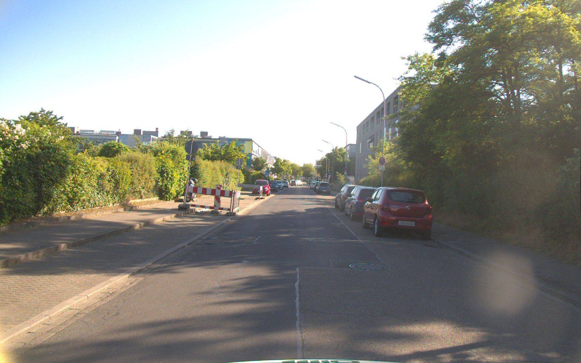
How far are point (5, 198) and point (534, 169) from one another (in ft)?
43.4

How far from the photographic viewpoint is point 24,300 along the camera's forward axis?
6.24 metres

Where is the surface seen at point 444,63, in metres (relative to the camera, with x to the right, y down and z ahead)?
(5.32, -3.92, 17.36)

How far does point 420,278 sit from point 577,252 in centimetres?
483

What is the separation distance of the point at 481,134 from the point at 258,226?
7.94 metres

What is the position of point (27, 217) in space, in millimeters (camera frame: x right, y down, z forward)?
(-6872, 951, 12533)

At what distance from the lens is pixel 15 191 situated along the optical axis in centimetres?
1135

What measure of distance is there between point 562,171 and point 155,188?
18.1 m

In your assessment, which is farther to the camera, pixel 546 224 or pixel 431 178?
pixel 431 178

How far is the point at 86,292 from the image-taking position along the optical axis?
6778 mm

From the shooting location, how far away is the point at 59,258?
912 centimetres

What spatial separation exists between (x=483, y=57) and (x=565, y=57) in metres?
8.30

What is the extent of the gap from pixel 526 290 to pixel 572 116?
798cm

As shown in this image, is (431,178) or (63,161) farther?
(431,178)

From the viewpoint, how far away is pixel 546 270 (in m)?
9.31

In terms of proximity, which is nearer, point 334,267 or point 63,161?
point 334,267

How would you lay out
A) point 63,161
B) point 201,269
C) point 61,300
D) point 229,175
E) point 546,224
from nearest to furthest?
point 61,300, point 201,269, point 546,224, point 63,161, point 229,175

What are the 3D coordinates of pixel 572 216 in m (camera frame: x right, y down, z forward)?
(6.21, 0.81, 10.91)

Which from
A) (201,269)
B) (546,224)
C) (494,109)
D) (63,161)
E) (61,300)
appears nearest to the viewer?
(61,300)

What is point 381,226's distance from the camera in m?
14.9

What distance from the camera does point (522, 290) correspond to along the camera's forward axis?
7.91 meters

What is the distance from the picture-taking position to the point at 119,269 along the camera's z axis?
855 centimetres

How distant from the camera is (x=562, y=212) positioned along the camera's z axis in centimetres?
1143
